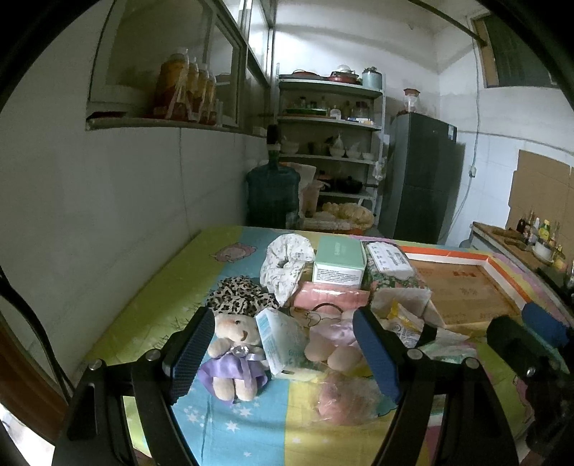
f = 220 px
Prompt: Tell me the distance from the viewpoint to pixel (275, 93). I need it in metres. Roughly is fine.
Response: approximately 1.8 m

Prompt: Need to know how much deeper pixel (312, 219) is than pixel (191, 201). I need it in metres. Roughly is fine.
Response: approximately 0.6 m

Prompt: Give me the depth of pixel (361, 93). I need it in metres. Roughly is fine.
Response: approximately 1.6 m

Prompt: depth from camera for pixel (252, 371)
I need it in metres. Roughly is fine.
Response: approximately 0.2 m

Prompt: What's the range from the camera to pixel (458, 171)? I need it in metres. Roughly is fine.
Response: approximately 1.6 m

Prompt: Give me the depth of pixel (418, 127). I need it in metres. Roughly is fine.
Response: approximately 1.4 m

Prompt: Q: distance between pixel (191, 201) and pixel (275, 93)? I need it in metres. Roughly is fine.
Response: approximately 1.9 m

